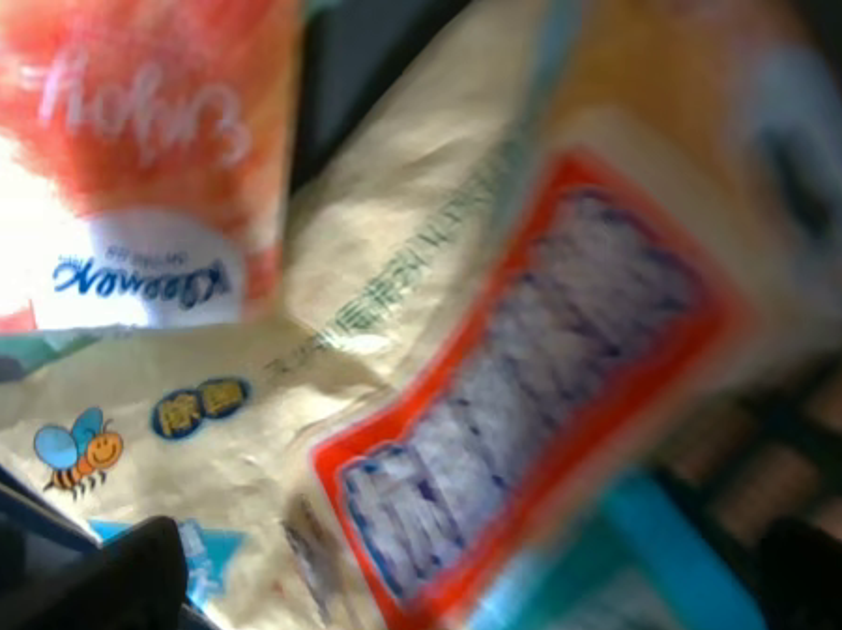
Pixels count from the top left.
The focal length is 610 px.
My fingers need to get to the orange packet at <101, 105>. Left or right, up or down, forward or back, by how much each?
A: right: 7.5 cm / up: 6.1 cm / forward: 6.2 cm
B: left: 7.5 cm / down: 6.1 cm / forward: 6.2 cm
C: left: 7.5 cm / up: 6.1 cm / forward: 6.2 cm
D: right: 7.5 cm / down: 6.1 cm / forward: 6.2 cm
C
